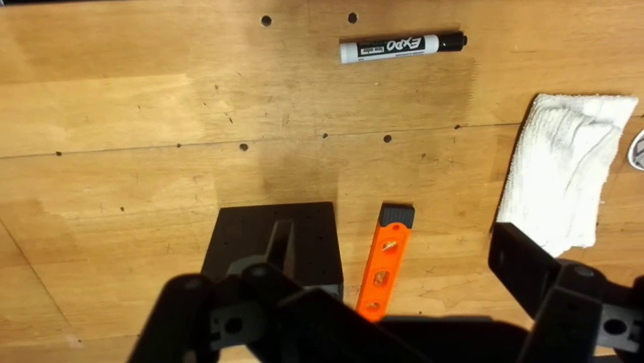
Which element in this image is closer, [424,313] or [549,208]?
[549,208]

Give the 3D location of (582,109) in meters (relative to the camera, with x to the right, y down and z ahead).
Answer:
(0.275, -0.078, 0.392)

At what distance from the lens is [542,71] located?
0.384m

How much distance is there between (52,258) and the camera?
0.470 metres

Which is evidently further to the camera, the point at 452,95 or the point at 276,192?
the point at 276,192

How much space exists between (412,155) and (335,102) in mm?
111

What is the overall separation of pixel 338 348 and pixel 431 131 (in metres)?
0.366

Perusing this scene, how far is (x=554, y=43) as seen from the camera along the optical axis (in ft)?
1.213

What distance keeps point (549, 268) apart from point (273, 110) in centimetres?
31.1

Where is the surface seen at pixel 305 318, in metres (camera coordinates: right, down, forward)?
(-0.004, 0.032, 0.087)

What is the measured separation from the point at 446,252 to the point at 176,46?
412 mm

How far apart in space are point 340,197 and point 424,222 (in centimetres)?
11.8

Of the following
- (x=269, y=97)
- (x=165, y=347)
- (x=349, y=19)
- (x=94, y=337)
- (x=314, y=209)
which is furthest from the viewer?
(x=94, y=337)

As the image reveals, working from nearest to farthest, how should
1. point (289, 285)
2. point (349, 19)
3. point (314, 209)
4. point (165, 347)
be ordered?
point (165, 347)
point (289, 285)
point (349, 19)
point (314, 209)

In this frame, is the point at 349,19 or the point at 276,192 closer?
the point at 349,19

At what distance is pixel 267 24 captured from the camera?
1.129 ft

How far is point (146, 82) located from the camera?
364 millimetres

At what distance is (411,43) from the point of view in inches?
13.59

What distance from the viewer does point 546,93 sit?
396 millimetres

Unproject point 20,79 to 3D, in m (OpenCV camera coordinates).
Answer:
(-0.291, -0.100, 0.356)

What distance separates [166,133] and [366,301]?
1.134 feet

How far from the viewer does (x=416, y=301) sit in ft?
1.820

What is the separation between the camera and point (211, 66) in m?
0.360
